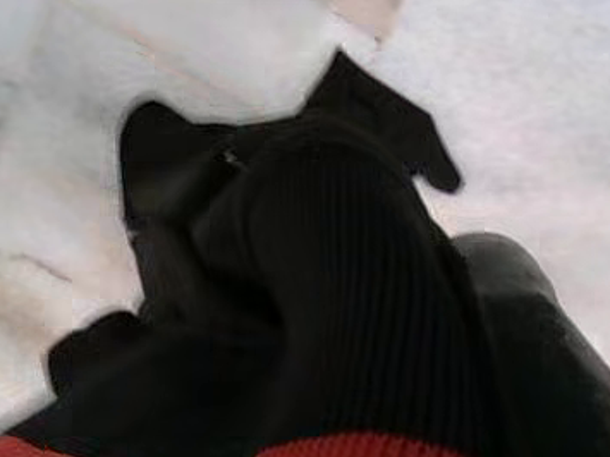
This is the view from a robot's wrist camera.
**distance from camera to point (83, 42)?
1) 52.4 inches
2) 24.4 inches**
2

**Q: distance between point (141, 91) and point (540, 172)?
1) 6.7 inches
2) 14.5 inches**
2

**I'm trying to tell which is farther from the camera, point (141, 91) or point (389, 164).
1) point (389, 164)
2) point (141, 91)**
2

